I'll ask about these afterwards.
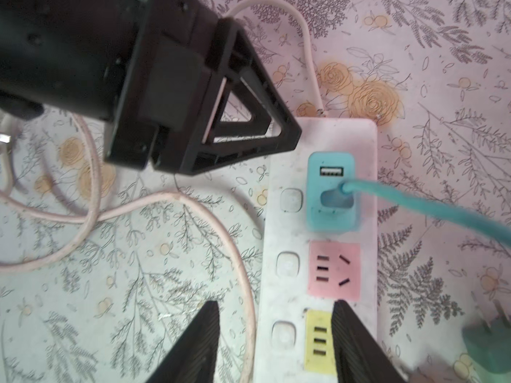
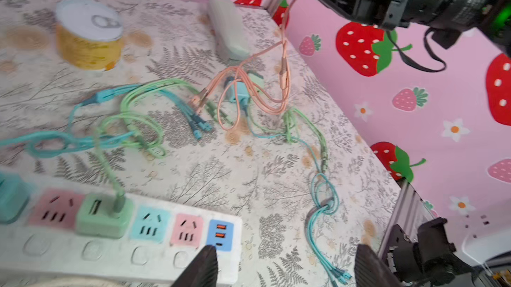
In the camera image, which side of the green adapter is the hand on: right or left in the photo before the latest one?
Left

